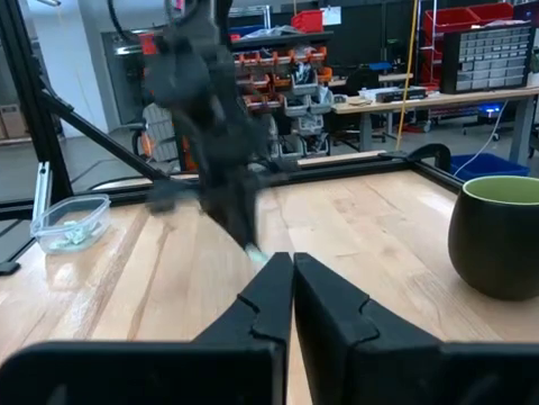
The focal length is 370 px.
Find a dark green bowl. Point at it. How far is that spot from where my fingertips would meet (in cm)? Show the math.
Where the fingertips would meet: at (286, 265), depth ≈ 10.9 cm
Dark green bowl: at (511, 237), depth ≈ 32.1 cm
Ahead = object depth - fingertip depth = 32.1 - 10.9 = 21.2 cm
Right of the fingertips ≈ 22.1 cm
Down from the fingertips ≈ 1.2 cm
Straight-line distance = √(ahead² + right² + down²) = √(21.2² + 22.1² + 1.2²) = 30.6 cm
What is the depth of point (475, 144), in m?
3.325
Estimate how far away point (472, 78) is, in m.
2.195
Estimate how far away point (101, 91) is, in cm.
469.1
